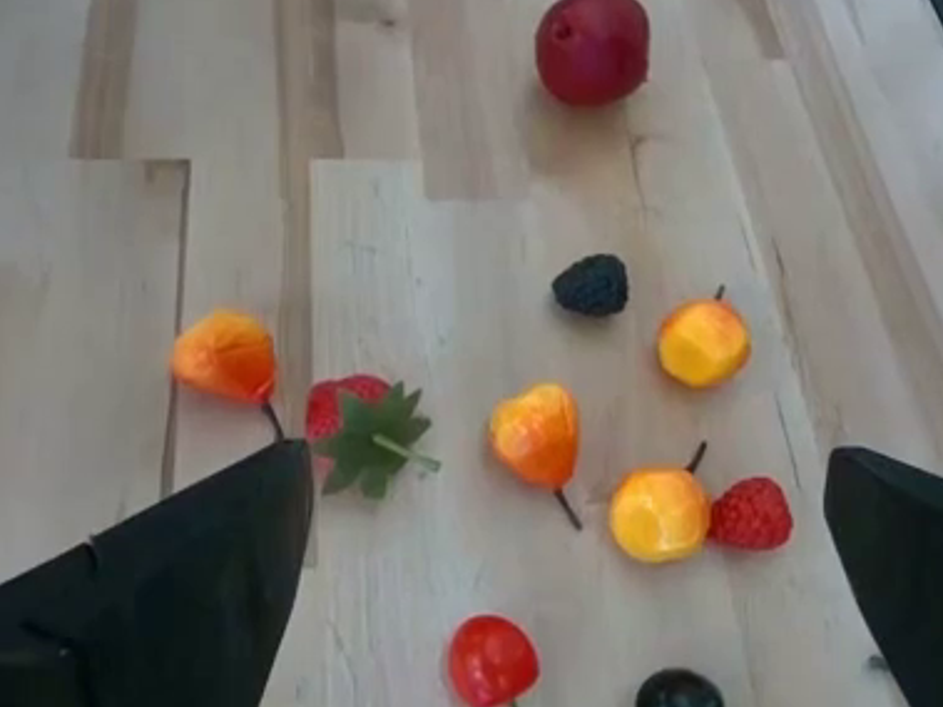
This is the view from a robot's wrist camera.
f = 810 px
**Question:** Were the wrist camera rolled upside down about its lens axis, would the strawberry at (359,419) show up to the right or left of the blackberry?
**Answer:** right

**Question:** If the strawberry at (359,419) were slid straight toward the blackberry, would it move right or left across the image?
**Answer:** right

